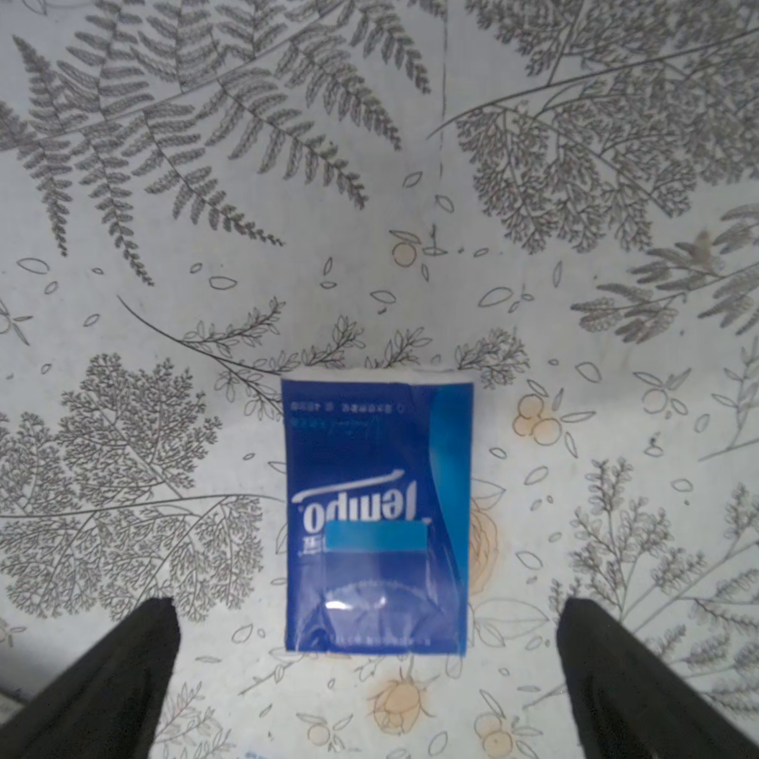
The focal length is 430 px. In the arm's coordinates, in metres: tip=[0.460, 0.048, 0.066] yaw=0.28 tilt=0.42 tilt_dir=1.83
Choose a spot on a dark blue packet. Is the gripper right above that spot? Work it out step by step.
Dark blue packet: pixel (374, 518)
Spot straight below the gripper: (369, 579)
Gap right in the image ~ 0.001 m
Gap up in the image ~ 0.016 m
Image right, in the arm's axes = (cos(yaw), sin(yaw)) = (cos(0.28), sin(0.28)) = (0.961, 0.276)
Image up, in the arm's axes = (-sin(yaw), cos(yaw)) = (-0.276, 0.961)
Move = gap right * image right + gap up * image up = 0.001 * (0.961, 0.276) + 0.016 * (-0.276, 0.961) = (-0.003, 0.016) m
Goal = tip + move = (0.460, 0.048) + (-0.003, 0.016) = (0.457, 0.064) m
Length of the move = sqrt((-0.003)**2 + 0.016**2) = 0.016 m
Lined up (within 0.02 m)? 0.016 < 0.02, so yes
